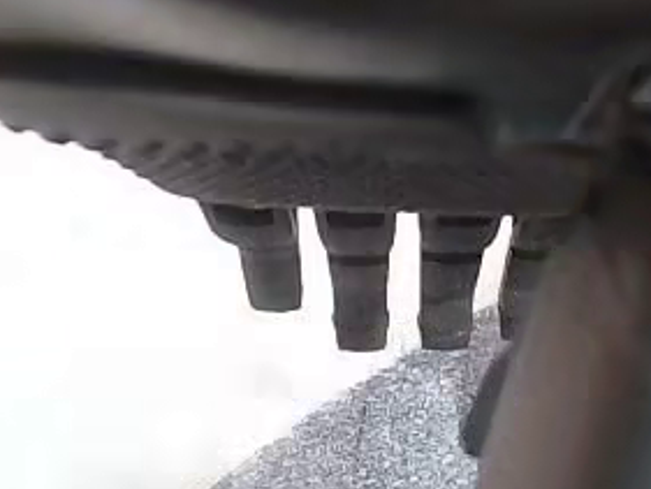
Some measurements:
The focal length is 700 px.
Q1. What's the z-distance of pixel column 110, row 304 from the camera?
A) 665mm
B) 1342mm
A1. A)

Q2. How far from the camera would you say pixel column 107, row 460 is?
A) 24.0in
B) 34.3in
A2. A)

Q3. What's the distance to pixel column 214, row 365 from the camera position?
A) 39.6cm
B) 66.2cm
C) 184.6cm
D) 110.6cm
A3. B)

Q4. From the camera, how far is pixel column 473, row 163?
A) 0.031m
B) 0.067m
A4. B)

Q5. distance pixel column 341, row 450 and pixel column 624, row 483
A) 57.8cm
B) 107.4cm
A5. A)

